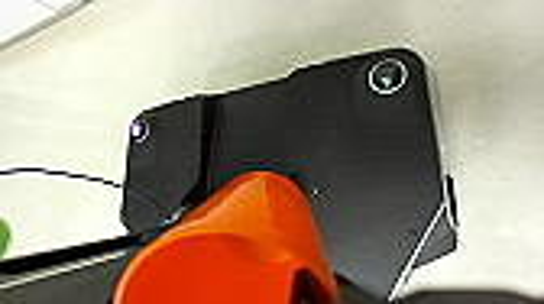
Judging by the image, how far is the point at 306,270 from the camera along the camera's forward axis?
110 millimetres

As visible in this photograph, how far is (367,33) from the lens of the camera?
2.464ft

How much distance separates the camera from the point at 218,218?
0.134m

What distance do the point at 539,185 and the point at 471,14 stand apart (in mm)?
389

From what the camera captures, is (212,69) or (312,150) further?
(212,69)

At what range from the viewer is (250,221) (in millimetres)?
133

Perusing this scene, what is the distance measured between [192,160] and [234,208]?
481 mm

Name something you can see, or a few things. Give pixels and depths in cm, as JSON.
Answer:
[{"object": "orange cup", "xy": [228, 250], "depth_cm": 15.7}]

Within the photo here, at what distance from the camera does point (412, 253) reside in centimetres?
38.7

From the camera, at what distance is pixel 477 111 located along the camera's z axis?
2.031ft

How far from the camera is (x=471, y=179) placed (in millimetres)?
610

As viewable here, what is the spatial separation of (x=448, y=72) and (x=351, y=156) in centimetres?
38.6

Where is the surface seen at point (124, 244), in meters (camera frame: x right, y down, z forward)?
(-0.185, 0.117, 0.369)

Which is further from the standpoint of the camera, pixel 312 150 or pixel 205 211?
pixel 312 150

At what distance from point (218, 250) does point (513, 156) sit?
669mm

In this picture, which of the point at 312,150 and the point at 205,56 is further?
the point at 205,56

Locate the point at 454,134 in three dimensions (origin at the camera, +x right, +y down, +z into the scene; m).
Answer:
(0.398, -0.039, 0.632)

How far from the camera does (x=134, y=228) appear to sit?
647 mm
